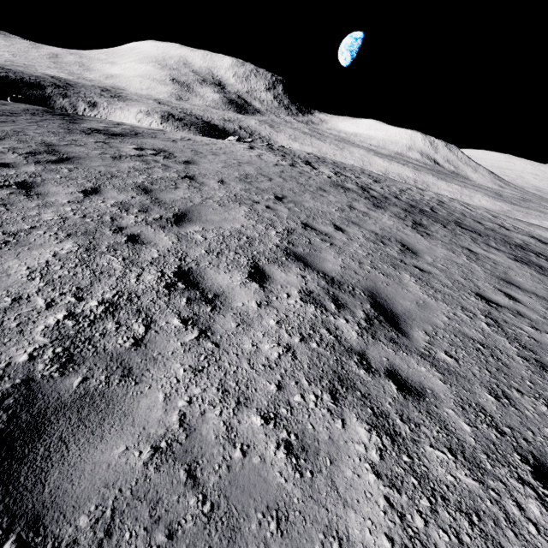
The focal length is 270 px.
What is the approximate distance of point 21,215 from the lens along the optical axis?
4.11 metres

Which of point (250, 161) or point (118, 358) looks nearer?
point (118, 358)

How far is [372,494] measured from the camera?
6.02ft

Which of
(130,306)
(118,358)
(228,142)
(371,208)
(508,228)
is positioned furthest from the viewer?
(228,142)

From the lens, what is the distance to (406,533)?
1.69 meters

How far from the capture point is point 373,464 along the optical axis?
6.60ft

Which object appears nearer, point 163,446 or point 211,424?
point 163,446

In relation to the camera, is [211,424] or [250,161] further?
[250,161]

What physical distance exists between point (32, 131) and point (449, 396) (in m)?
12.6

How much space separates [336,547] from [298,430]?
681 millimetres

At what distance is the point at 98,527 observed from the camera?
138cm

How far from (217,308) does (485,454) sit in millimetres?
2830

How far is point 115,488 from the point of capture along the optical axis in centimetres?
154

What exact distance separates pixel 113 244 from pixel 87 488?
323 cm

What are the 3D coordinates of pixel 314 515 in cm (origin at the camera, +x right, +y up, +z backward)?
(25, -147, -167)

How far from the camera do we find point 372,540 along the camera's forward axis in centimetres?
162

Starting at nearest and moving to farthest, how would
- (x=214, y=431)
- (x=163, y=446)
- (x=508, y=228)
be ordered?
(x=163, y=446)
(x=214, y=431)
(x=508, y=228)

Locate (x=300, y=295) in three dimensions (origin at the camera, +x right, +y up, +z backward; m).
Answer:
(0.37, -0.31, -3.86)

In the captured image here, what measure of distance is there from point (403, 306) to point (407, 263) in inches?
93.7

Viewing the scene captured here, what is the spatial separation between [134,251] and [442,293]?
5432 mm

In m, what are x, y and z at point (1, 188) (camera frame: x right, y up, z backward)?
(-4.68, 1.46, -4.71)

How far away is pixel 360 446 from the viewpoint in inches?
83.0

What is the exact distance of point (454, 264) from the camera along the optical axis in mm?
7184
